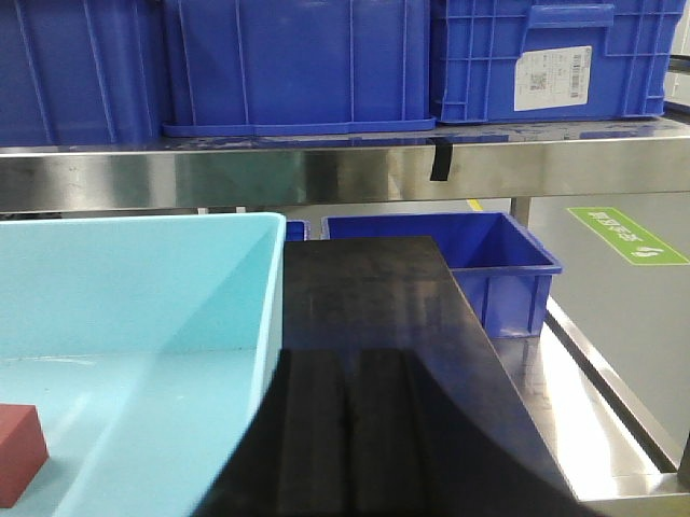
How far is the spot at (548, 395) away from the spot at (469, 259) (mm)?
roughly 438 mm
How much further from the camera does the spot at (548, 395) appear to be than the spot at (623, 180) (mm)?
roughly 388 mm
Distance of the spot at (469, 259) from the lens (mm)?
roughly 1314 mm
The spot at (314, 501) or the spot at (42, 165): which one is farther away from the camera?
the spot at (42, 165)
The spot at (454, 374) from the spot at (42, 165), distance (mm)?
roughly 430 mm
